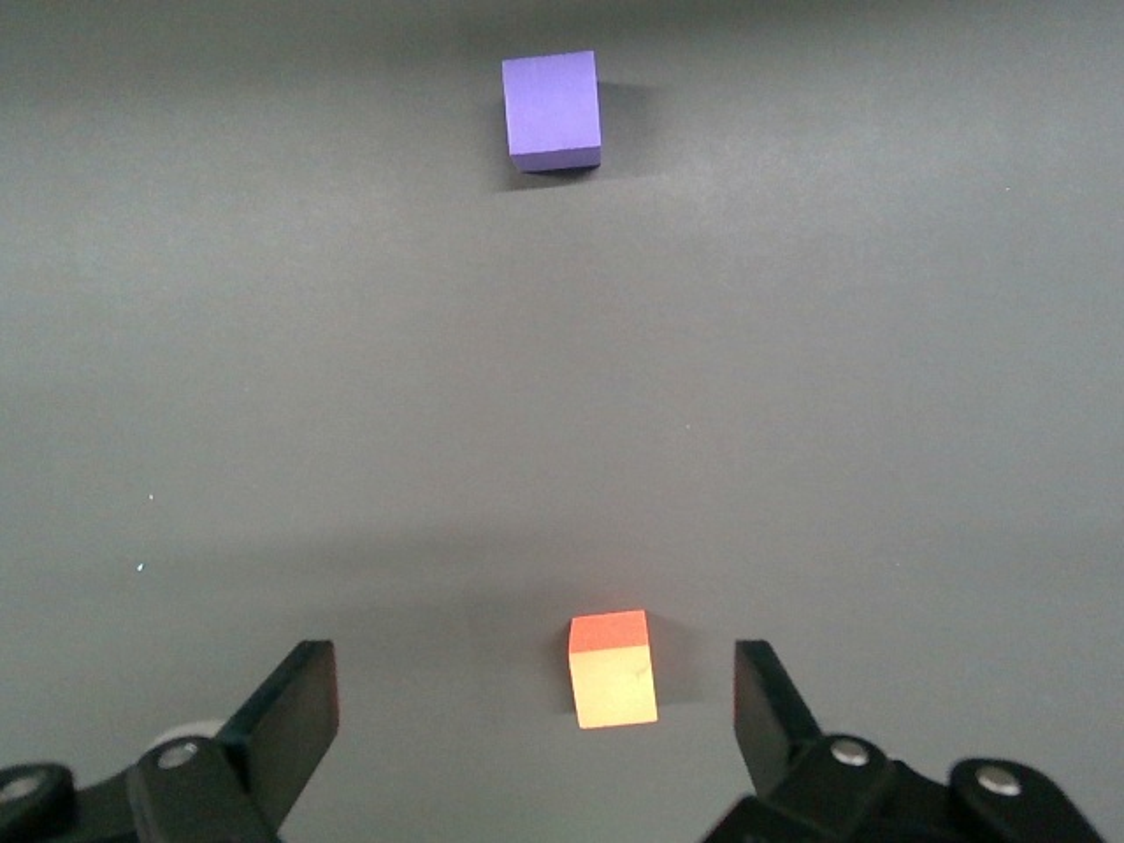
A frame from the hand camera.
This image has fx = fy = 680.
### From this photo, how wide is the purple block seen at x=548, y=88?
6.3cm

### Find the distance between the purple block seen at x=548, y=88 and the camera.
46.9cm

